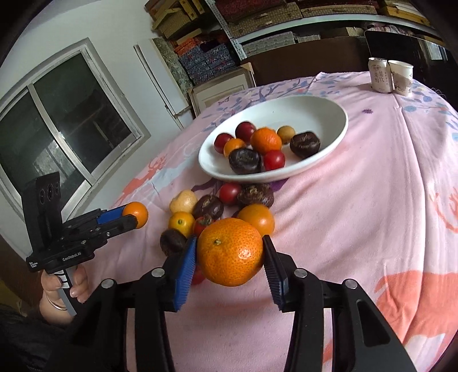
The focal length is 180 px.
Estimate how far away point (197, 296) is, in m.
0.153
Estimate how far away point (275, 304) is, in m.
0.119
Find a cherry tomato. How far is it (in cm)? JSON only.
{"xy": [274, 159], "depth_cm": 20.5}
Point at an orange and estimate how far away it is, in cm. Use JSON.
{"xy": [229, 245], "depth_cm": 10.0}
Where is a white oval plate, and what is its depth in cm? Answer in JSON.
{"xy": [318, 115], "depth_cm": 26.6}
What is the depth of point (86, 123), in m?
0.945
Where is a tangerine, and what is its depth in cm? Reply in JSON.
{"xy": [234, 144], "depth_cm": 26.0}
